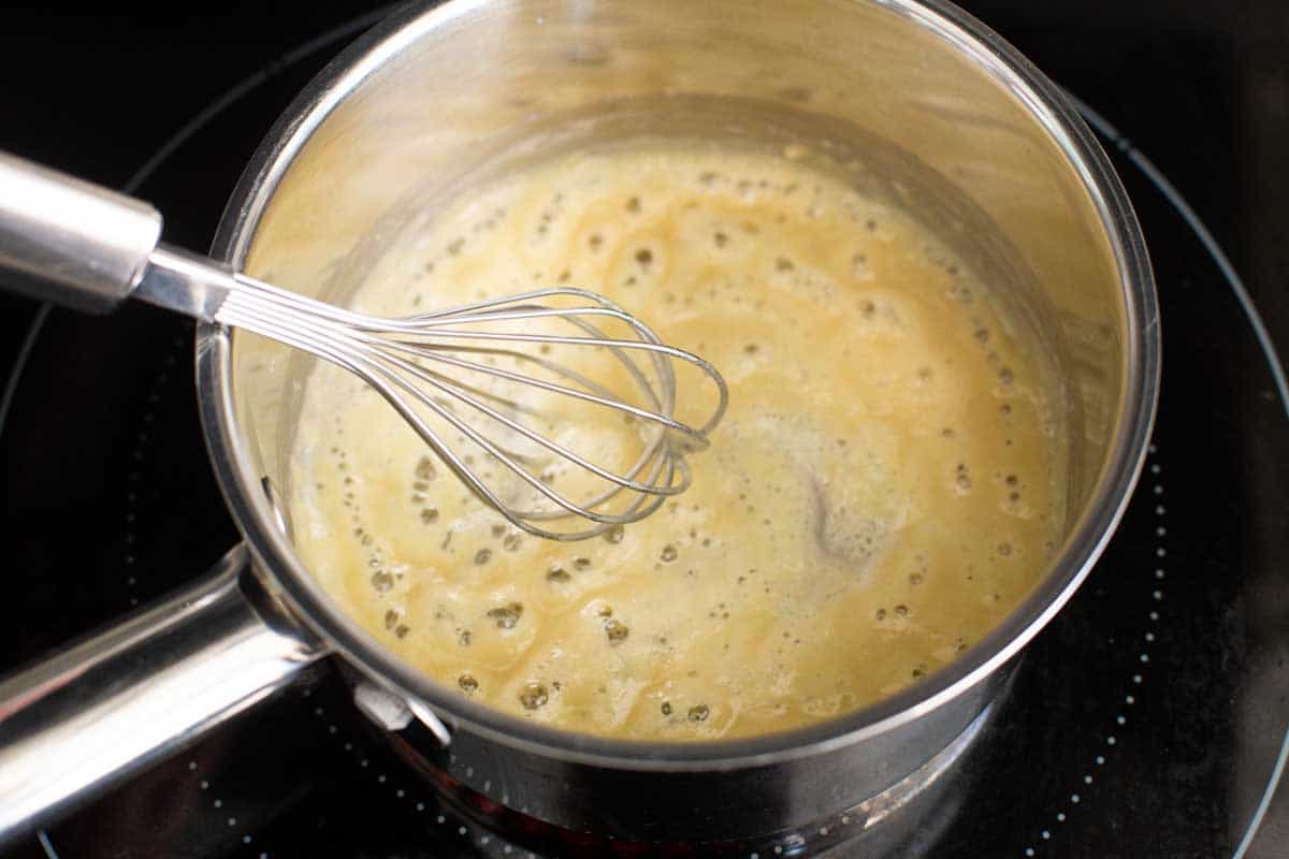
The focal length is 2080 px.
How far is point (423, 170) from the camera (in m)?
0.38
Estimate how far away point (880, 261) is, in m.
0.38
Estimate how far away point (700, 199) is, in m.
0.39
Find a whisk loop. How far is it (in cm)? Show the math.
Position in the image: (515, 398)
Edge pixels: (225, 297), (700, 448)
Size in the image = sqrt((700 - 225)**2 + (448 - 297)**2) = 498 px
Physical size ~ 8.5 cm
Distance from the camera = focal length * physical size / size in the image = 2080 * 8.5 / 498 = 35.5 cm
